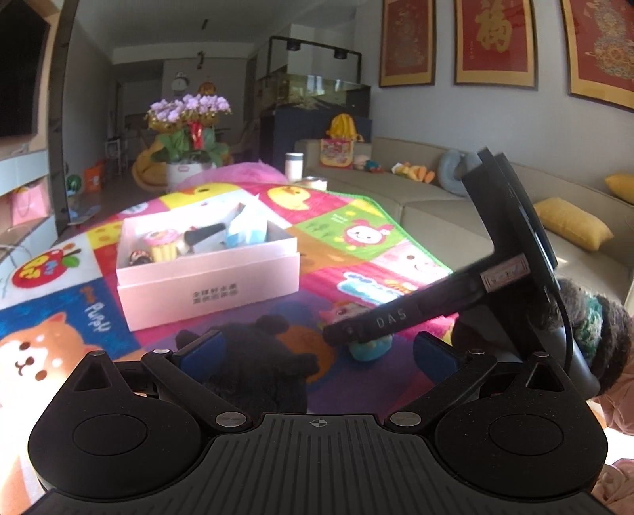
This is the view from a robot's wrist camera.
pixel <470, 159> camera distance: 151 cm
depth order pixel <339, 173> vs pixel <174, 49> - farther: pixel <174, 49>
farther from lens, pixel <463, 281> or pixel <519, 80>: pixel <519, 80>
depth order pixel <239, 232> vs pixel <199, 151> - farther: pixel <199, 151>
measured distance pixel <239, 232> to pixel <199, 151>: 108 cm
